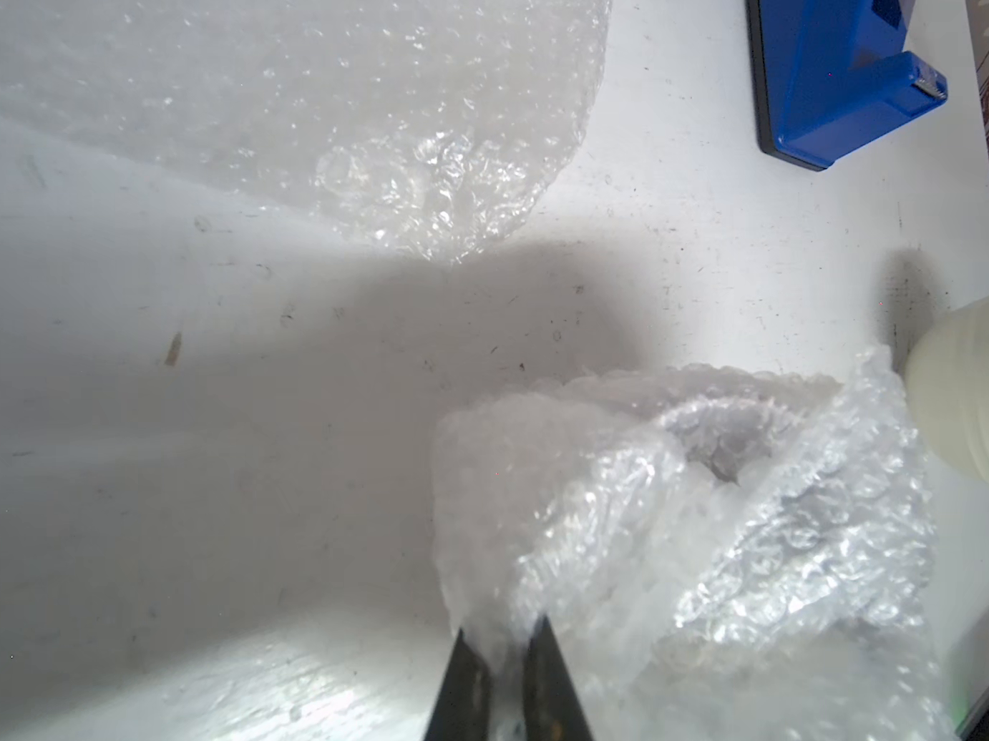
remaining end effector advance to the cream-white glossy bowl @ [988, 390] = 16.9 centimeters
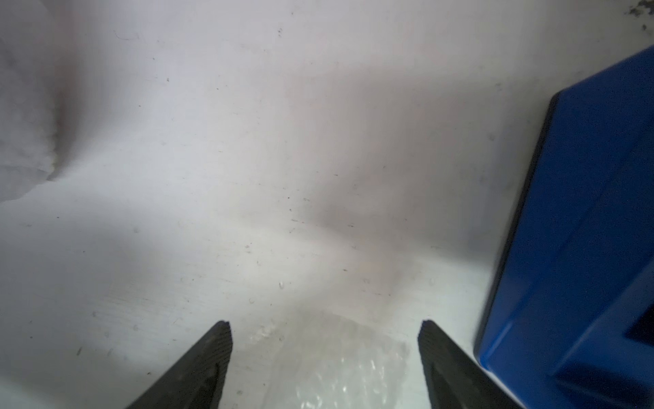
remaining end effector advance to the bubble wrap @ [339, 367] = 2.8 centimeters
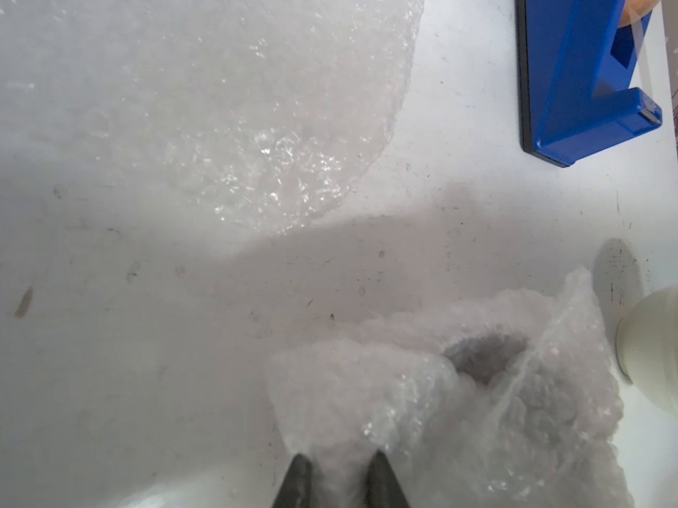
remaining end effector advance to the bubble wrap @ [221, 77] = 9.0 centimeters
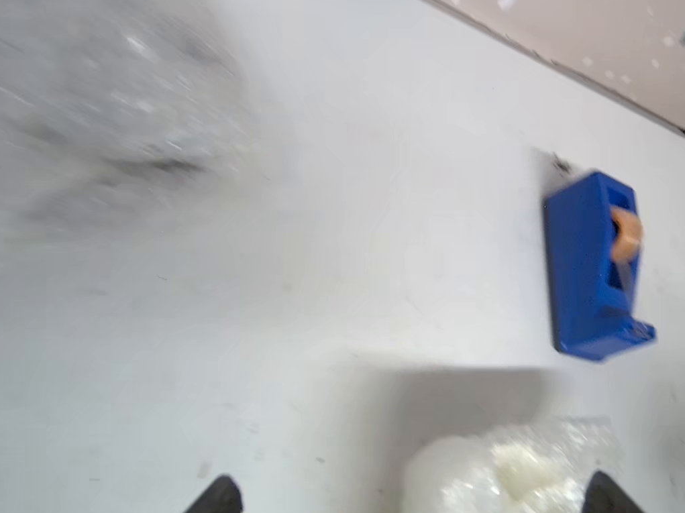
remaining end effector advance to the bubble wrap @ [56, 89] = 21.0 centimeters
